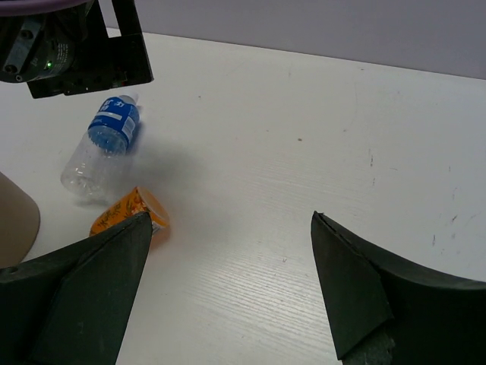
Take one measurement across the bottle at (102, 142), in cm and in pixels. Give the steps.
Actual span ≈ 17.0 cm
Edges: (86, 198), (117, 96)
Span in the image = √((117 - 86)² + (198 - 96)²) = 107 px
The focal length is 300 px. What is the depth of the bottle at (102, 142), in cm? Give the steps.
Distance from the camera = focal length × actual span / span in the image = 300 × 17.0 / 107 = 47.7 cm
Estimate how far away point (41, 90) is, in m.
0.319
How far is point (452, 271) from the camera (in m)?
0.347
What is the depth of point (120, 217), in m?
0.351
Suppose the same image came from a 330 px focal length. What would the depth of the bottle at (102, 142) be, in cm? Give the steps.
Distance from the camera = focal length × actual span / span in the image = 330 × 17.0 / 107 = 52.4 cm
